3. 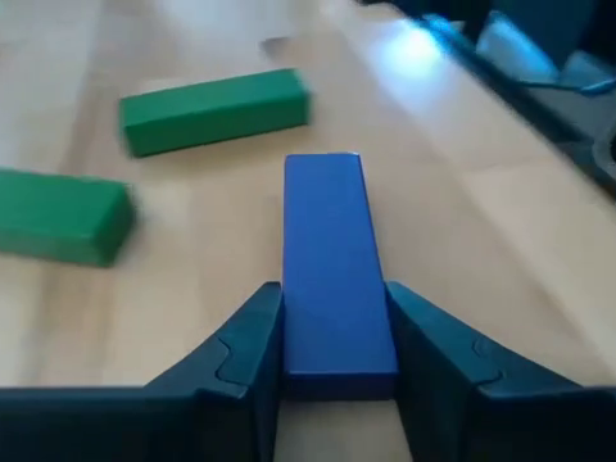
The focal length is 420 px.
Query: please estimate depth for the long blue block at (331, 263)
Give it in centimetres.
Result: 10.1
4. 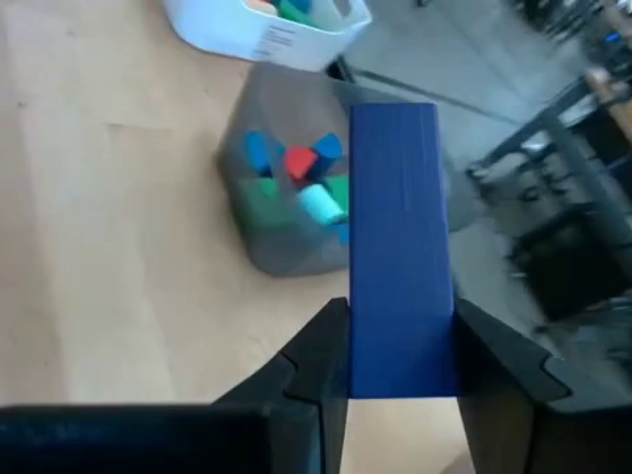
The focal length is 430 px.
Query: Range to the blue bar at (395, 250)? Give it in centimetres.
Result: 10.1
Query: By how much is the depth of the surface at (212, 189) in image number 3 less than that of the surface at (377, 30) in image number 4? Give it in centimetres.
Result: 273.3
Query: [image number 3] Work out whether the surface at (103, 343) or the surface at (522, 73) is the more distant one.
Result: surface at (522, 73)
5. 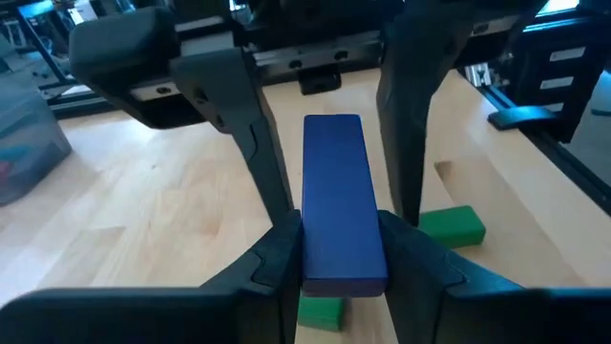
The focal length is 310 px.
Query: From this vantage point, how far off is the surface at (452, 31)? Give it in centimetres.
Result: 10.6
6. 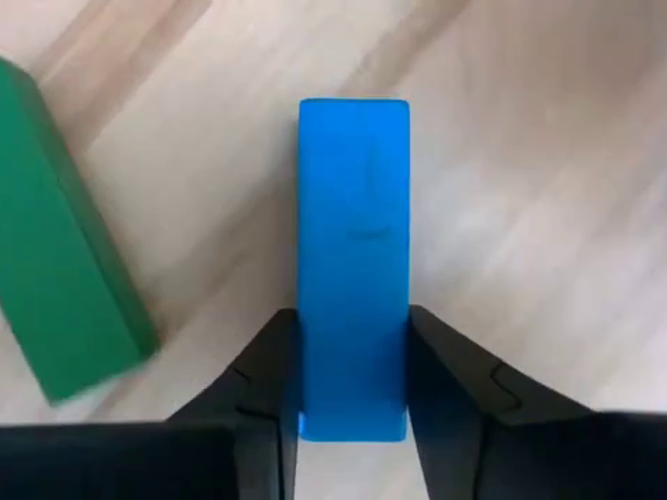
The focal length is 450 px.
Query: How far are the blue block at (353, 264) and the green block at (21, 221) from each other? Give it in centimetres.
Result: 7.1
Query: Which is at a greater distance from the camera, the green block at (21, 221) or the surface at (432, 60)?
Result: surface at (432, 60)
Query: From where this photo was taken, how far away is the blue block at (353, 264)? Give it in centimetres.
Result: 9.6
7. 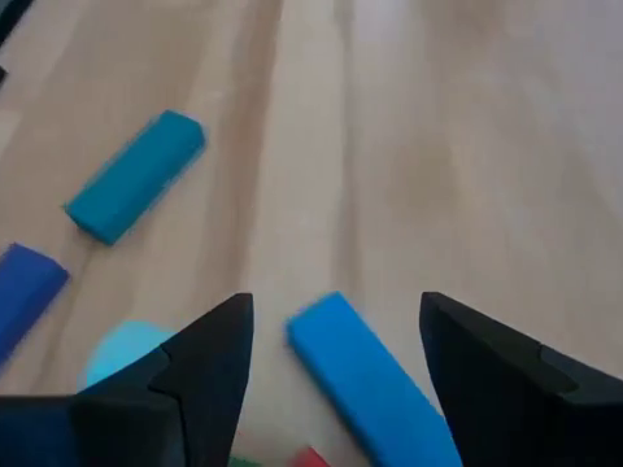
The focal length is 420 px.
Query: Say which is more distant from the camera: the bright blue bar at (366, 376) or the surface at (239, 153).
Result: surface at (239, 153)
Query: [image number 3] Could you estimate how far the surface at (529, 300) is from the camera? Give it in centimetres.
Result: 10.1
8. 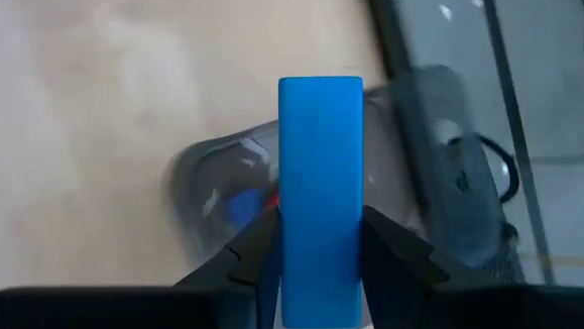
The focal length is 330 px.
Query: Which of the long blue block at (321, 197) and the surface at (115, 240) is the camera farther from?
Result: surface at (115, 240)
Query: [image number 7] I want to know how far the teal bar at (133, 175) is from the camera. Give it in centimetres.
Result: 18.8
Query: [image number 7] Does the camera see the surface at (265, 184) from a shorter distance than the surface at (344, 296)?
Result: no
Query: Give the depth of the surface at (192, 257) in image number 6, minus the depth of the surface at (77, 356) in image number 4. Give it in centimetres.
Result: -11.7
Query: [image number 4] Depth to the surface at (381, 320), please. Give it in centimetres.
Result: 9.6
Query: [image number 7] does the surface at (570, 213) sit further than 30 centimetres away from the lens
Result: no
